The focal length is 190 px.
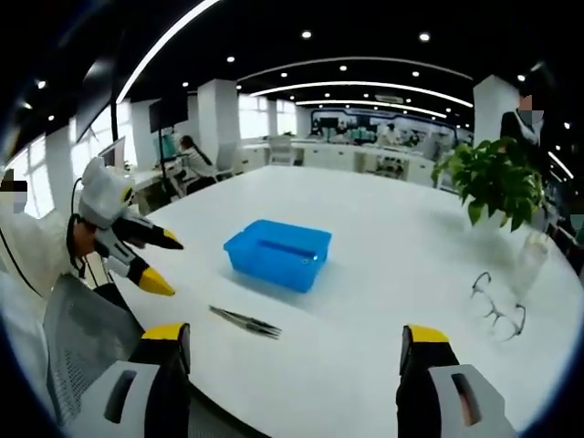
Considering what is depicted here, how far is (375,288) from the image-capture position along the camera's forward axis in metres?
0.29

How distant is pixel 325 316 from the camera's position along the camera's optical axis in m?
0.26

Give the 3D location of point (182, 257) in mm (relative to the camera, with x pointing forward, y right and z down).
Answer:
(383, -252, 53)

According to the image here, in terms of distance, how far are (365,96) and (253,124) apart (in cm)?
353.8

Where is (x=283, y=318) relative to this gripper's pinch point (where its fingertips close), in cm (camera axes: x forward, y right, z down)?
(13.1, -1.9, 5.8)

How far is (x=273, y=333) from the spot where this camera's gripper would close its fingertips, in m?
0.13

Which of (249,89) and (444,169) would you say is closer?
(444,169)

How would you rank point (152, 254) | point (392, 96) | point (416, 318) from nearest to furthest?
point (416, 318) < point (152, 254) < point (392, 96)

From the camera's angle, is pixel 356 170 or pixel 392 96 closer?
pixel 356 170

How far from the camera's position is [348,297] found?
28.4 centimetres

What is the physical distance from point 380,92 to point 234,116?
4.07 meters

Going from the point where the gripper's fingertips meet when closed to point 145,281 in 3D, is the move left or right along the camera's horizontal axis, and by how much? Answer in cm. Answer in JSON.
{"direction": "left", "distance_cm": 17.3}

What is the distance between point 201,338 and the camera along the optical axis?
0.22 metres

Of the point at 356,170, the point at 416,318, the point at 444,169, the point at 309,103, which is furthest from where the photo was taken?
the point at 309,103

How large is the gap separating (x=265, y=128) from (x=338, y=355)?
640.5 cm

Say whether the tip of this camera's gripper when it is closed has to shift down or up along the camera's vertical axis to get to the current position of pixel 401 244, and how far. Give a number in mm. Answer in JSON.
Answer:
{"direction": "up", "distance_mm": 39}

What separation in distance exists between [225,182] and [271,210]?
0.48 m

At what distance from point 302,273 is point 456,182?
0.57 m

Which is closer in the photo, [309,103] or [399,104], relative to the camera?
[399,104]

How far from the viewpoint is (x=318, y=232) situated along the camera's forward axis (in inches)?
14.19

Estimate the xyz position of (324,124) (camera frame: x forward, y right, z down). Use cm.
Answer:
(493.7, 89.4, -320.3)

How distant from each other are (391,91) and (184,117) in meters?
5.24

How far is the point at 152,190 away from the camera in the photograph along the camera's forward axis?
2.06 metres

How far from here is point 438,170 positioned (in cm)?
47.3

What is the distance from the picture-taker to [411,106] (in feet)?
12.87

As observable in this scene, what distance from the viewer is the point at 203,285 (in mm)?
313

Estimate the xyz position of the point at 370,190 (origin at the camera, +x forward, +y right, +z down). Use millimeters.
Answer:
(745, 321, -184)
